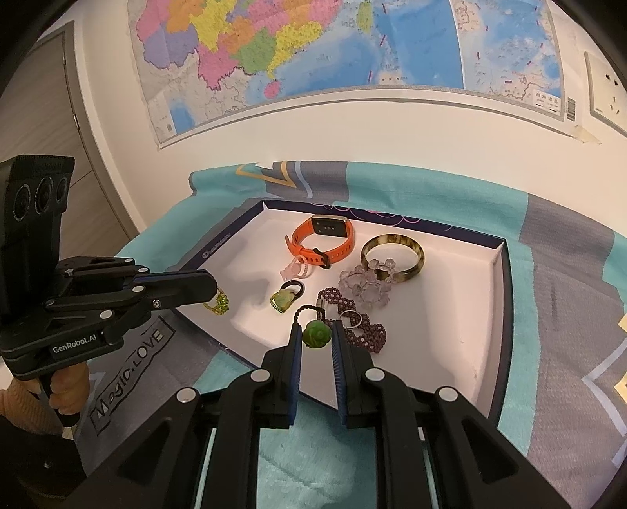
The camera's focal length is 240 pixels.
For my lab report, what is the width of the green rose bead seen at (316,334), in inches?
0.6 in
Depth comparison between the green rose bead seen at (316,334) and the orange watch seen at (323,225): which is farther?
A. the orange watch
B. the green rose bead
A
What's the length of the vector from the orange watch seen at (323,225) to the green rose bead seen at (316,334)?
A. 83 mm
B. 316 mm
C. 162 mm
C
